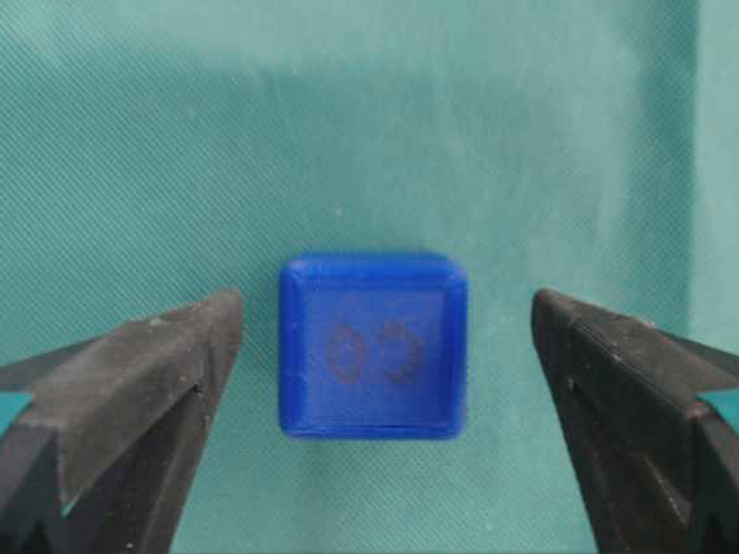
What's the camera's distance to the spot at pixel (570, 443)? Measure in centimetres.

About 14.3 centimetres from the camera.

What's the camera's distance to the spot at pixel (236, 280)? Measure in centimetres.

Roughly 21.8 centimetres.

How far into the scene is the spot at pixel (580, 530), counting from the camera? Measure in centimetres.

Its depth is about 22.2 centimetres.

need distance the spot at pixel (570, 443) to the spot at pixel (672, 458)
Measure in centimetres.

Approximately 4.0 centimetres.

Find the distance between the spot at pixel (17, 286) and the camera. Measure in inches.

Roughly 8.5 inches from the viewpoint.

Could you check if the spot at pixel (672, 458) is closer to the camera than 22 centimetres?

yes

